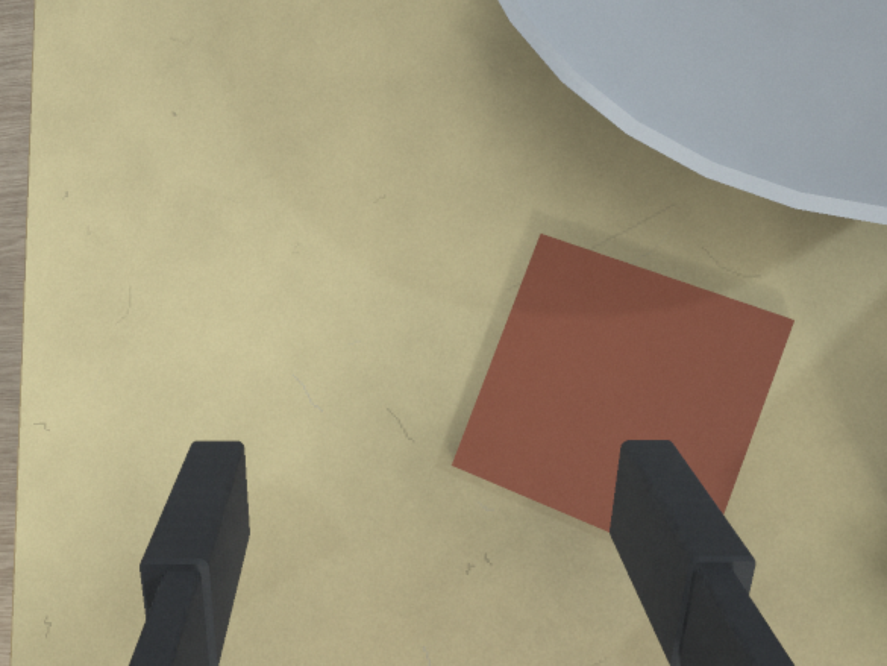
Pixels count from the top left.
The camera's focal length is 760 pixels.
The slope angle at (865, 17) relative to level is 0 deg.
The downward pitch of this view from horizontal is 82 deg.
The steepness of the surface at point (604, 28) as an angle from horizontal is 43 deg.
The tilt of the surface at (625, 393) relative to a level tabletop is 0 deg.
